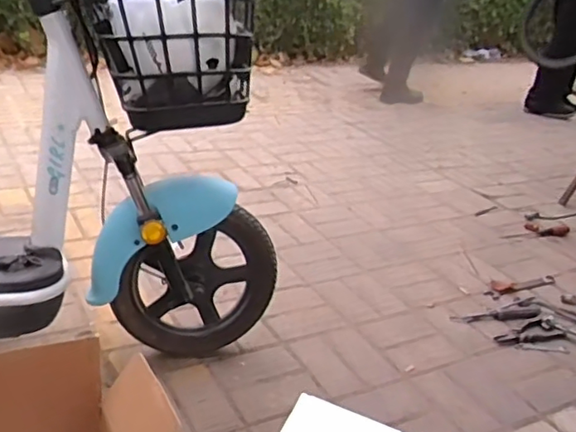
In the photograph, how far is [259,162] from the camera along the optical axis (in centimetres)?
224.6

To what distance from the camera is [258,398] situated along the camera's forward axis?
3.678ft

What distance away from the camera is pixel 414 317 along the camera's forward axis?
1.466 m

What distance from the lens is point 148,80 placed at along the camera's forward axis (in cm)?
91.3

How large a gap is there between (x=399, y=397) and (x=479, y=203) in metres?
1.132

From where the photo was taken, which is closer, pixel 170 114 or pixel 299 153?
pixel 170 114

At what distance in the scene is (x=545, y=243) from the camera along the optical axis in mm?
1910

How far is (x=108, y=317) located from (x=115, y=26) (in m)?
0.639

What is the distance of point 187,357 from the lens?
1196 mm

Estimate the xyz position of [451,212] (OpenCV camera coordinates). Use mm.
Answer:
(550, -2, 2076)

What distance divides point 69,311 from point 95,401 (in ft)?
2.125

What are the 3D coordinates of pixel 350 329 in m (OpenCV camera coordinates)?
(0.147, 0.274, 1.390)

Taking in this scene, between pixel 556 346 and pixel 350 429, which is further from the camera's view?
pixel 556 346

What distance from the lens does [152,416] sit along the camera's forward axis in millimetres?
604

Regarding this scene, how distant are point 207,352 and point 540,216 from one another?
4.401 ft

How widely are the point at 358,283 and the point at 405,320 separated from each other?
188mm

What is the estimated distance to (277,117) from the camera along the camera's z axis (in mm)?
2744

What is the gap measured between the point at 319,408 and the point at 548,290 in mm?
899

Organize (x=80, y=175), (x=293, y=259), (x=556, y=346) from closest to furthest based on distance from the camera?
(x=556, y=346) < (x=293, y=259) < (x=80, y=175)

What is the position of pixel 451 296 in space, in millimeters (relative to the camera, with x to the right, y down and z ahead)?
(426, 218, 1576)

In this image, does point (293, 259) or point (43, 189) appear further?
point (293, 259)

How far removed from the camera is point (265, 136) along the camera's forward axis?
248.4cm

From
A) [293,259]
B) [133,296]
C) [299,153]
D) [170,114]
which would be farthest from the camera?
[299,153]
